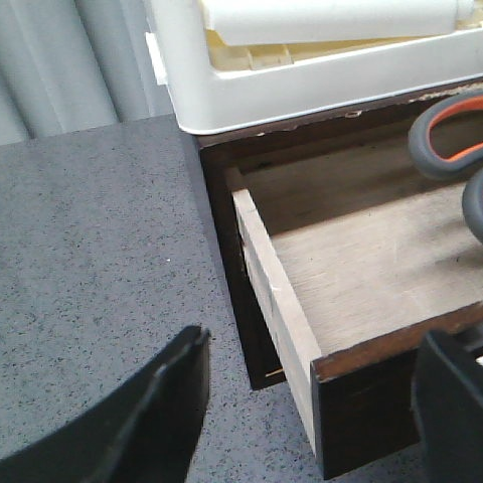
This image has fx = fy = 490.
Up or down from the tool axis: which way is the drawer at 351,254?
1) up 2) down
2) down
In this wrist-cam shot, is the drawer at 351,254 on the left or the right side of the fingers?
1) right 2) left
1) right
